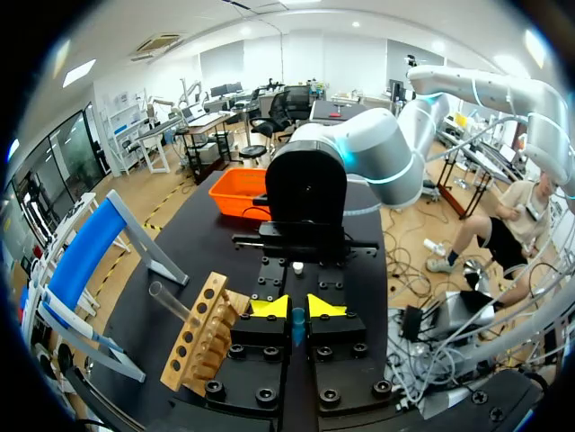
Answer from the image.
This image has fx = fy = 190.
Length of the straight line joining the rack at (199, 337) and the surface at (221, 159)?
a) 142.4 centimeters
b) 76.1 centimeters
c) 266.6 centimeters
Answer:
c
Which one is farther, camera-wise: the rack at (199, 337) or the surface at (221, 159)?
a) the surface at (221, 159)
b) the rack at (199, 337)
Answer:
a
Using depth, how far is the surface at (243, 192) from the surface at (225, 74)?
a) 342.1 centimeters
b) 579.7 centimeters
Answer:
b
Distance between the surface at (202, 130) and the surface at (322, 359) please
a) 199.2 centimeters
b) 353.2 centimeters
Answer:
a
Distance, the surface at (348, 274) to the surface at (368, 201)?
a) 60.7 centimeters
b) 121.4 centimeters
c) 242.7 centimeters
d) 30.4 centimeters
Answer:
d
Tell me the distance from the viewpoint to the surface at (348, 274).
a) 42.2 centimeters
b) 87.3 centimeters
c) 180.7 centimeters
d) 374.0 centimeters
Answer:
a
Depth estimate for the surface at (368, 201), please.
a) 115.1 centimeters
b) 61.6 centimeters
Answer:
b
